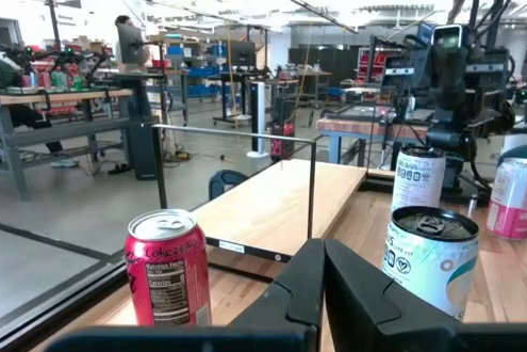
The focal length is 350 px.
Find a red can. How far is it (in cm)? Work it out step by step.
Location: (166, 261)
Edges: (128, 271), (207, 265)
Size in the image = √((207 − 128)² + (271 − 265)²) = 79 px
Physical size ≈ 6.1 cm
Depth = focal length × physical size ÷ size in the image = 350 × 6.1 ÷ 79 = 27.0 cm
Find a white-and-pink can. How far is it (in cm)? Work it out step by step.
Location: (521, 172)
Edges: (506, 237), (525, 159)
Size in the image = √((525 − 506)² + (237 − 159)²) = 80 px
Physical size ≈ 12.6 cm
Depth = focal length × physical size ÷ size in the image = 350 × 12.6 ÷ 80 = 55.1 cm
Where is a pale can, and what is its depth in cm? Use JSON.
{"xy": [431, 241], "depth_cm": 20.5}
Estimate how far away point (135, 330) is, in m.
0.035
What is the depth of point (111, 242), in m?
2.263
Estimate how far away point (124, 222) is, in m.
2.549
